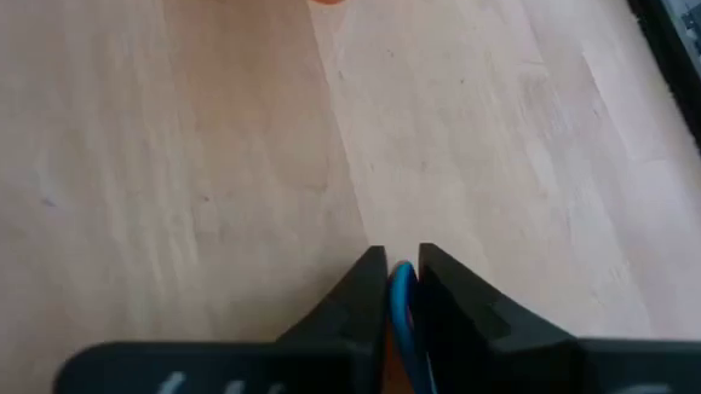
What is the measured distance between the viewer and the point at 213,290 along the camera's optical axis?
3.28 inches

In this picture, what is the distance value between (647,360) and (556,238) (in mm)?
107

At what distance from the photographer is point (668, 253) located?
0.167 meters

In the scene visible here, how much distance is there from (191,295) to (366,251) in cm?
4.1

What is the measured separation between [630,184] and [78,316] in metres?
0.197

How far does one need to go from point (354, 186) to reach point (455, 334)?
44mm

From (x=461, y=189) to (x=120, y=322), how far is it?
0.299ft

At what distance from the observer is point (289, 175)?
94mm

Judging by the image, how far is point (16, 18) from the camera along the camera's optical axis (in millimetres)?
79

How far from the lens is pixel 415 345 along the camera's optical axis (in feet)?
0.279

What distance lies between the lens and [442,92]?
0.123 metres

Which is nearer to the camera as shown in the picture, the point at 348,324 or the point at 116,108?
the point at 348,324

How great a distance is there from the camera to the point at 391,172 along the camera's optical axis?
10.5cm

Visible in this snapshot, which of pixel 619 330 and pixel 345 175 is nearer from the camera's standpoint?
pixel 345 175

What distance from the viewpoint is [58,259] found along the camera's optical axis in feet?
0.233

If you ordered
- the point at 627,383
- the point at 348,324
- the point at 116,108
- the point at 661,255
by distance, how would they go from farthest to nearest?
the point at 661,255 > the point at 116,108 > the point at 348,324 > the point at 627,383

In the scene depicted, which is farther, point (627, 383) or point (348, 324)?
point (348, 324)

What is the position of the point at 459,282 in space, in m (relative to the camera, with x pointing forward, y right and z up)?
(0.079, 0.022, -0.017)

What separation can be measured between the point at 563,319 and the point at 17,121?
149 mm

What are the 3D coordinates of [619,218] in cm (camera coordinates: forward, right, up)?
(15.5, 10.8, -0.9)

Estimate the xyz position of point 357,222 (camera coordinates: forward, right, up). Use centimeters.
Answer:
(9.7, 0.2, -0.6)

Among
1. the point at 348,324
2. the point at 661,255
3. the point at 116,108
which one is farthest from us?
the point at 661,255

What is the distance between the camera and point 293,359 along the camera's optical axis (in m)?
0.035
